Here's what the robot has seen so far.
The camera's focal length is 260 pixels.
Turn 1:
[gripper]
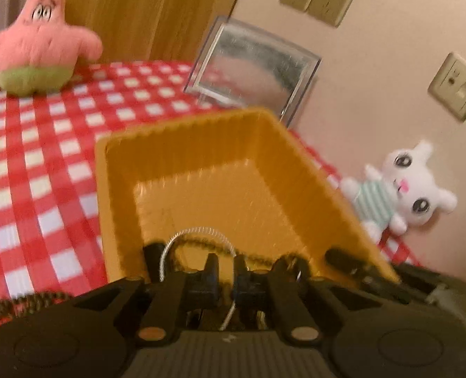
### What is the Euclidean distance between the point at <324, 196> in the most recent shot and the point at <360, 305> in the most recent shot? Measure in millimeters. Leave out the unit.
176

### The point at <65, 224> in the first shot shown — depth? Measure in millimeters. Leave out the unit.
226

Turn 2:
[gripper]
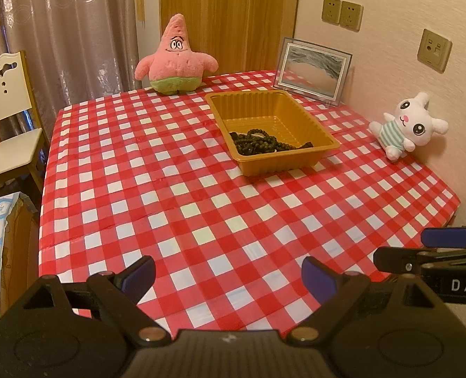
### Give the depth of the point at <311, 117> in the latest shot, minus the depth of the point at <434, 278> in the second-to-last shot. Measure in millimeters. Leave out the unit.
369

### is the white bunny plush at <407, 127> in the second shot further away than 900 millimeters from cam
no

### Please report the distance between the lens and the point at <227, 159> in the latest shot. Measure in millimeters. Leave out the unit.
512

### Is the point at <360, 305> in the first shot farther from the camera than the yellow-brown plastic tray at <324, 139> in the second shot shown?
no

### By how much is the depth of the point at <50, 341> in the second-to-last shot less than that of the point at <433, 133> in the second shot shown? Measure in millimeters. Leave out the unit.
454

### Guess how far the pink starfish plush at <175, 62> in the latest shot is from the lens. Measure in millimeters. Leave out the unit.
645

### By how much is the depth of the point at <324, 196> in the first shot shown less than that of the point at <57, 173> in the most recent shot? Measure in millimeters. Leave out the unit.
208

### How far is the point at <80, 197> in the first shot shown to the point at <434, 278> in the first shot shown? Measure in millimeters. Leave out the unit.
358

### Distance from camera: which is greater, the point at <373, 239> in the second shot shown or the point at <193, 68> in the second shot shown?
point at <193, 68> in the second shot shown

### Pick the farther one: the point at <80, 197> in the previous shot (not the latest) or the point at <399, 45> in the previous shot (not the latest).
point at <399, 45> in the previous shot (not the latest)

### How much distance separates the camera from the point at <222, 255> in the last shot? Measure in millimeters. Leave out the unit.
349

